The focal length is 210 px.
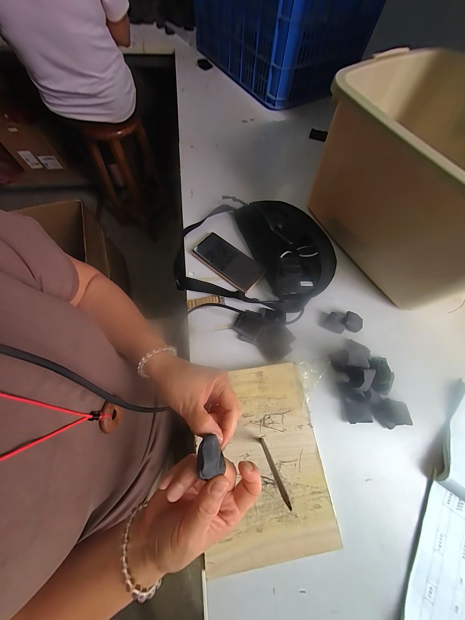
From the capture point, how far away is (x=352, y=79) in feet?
1.188

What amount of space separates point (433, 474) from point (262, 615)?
317 mm

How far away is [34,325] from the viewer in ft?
0.582

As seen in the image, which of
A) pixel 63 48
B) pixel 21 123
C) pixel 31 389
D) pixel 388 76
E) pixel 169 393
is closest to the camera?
pixel 31 389

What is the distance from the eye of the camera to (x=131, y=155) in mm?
1188

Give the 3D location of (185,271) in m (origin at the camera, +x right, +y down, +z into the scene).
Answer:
(-0.104, -0.085, 0.464)

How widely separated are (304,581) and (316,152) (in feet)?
3.121

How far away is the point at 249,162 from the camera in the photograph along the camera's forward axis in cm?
66.5

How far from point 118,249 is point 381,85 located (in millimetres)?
1299

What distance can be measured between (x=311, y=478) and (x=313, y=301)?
0.299m

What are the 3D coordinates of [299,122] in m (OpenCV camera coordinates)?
(0.234, -0.657, 0.732)

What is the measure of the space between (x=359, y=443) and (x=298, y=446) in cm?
10.9

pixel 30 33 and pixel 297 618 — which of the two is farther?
pixel 30 33

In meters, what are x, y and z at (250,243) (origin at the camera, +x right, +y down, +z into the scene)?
(0.044, -0.163, 0.512)

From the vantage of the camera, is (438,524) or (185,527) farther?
(438,524)

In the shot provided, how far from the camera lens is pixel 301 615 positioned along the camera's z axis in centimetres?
26.9

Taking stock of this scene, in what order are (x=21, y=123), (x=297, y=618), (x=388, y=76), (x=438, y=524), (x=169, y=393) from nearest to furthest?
(x=169, y=393), (x=297, y=618), (x=438, y=524), (x=388, y=76), (x=21, y=123)

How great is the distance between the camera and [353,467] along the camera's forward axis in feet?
1.093

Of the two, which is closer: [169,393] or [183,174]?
[169,393]

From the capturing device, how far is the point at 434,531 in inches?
12.04

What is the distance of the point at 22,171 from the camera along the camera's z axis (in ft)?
4.863

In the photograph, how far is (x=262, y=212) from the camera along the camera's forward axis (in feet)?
1.573

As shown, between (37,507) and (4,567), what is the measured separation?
0.029 m
